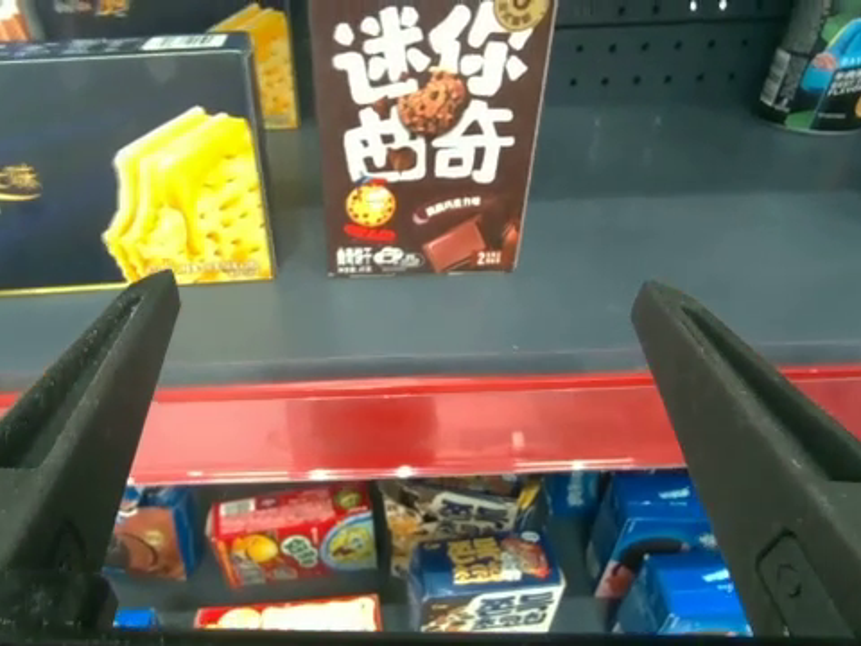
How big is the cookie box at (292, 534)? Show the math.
Physical size ~ 15.5 cm
Edge pixels: (212, 546), (372, 524)
Size in the image = sqrt((372 - 212)**2 + (546 - 524)**2) = 162 px
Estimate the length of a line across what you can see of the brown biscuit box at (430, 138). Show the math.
Physical size ~ 8.8 cm
Edge pixels: (321, 138), (535, 138)
Size in the image = 535 - 321 = 214 px
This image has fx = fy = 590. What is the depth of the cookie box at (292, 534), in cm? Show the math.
Depth = focal length * physical size / size in the image = 590 * 15.5 / 162 = 56.5 cm
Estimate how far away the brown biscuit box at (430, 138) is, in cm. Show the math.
Depth = focal length * physical size / size in the image = 590 * 8.8 / 214 = 24.3 cm
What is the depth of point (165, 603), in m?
0.593
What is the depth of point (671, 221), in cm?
32.6
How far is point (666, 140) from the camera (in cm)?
41.0
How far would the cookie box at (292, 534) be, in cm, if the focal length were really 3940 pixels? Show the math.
Depth = focal length * physical size / size in the image = 3940 * 15.5 / 162 = 377.0 cm
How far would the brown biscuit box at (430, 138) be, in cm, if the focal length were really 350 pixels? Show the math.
Depth = focal length * physical size / size in the image = 350 * 8.8 / 214 = 14.4 cm
